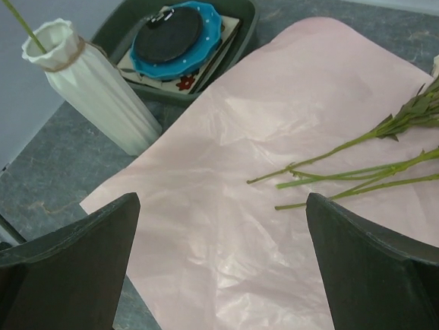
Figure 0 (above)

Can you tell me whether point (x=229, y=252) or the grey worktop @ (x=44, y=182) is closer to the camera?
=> point (x=229, y=252)
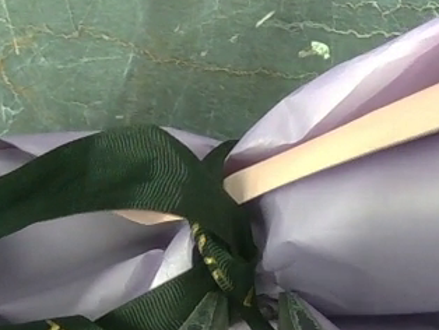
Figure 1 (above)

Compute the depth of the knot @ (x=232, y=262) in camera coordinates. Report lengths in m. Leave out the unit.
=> 0.144
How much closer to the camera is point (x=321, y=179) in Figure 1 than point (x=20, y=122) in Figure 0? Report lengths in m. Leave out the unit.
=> 0.543
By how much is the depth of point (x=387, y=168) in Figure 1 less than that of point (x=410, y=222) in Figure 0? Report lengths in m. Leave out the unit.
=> 0.248
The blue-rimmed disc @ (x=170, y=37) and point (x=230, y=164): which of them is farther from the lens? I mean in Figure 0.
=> blue-rimmed disc @ (x=170, y=37)
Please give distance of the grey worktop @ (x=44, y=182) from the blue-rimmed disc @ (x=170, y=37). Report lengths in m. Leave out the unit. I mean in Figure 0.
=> 0.374
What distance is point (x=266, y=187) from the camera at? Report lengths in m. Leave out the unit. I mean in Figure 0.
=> 0.452
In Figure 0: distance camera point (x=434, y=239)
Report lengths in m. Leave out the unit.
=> 0.359
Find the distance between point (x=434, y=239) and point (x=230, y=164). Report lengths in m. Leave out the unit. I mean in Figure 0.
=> 0.290
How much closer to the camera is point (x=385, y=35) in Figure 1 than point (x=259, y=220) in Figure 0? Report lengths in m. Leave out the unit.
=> 0.241
